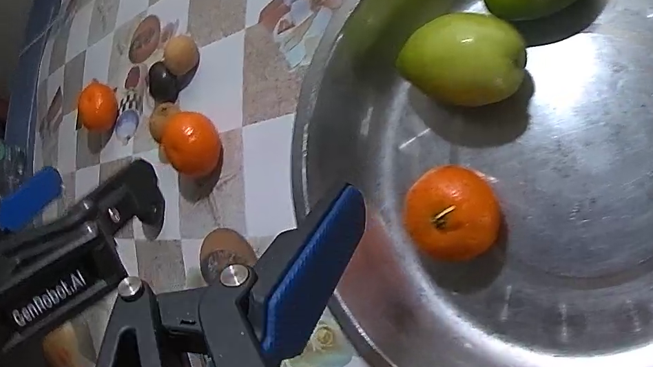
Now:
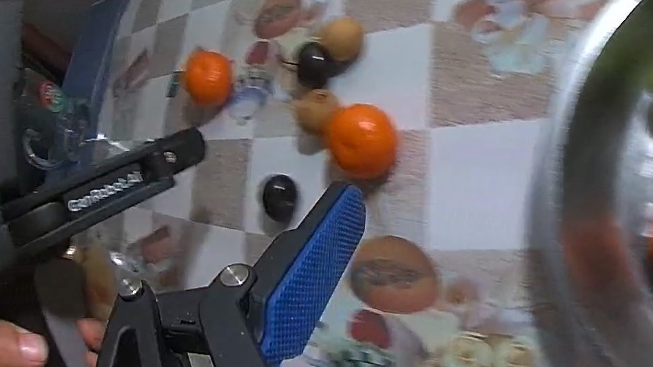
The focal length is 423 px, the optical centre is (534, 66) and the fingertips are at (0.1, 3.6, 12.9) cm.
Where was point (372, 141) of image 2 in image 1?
[194, 143]
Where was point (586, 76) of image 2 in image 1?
[327, 62]
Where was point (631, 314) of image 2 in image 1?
[404, 299]
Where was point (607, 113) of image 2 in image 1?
[367, 94]
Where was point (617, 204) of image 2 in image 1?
[386, 186]
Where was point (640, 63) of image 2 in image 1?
[396, 40]
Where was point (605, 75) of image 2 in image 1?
[351, 57]
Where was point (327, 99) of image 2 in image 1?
[167, 111]
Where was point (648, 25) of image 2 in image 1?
[397, 1]
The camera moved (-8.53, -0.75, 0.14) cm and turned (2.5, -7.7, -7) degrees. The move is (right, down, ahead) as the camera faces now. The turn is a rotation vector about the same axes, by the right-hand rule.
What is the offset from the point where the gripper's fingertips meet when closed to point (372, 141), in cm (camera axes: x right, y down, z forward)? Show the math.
In image 1: (194, 143)
Lens distortion: too large to triangulate
Depth ≈ 18.6 cm
Right of the camera ≈ -7.6 cm
Down from the camera ≈ 3.5 cm
From the fingertips = (right, down, depth) - fingertips = (-7.6, 3.5, 18.6) - (0.1, 3.6, 12.9) = (-7.7, -0.1, 5.7) cm
Would the fingertips close on that exact spot? no
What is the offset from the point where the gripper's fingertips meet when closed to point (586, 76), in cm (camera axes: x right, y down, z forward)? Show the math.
In image 1: (327, 62)
Lens distortion: too large to triangulate
Depth ≈ 17.5 cm
Right of the camera = (x - centre x) × depth / focal length = (586 - 534) × 17.5 / 423 = 2.2 cm
Down from the camera = (y - centre y) × depth / focal length = (76 - 66) × 17.5 / 423 = 0.4 cm
From the fingertips = (right, down, depth) - fingertips = (2.2, 0.4, 17.5) - (0.1, 3.6, 12.9) = (2.1, -3.2, 4.6) cm
Would the fingertips close on that exact spot? no
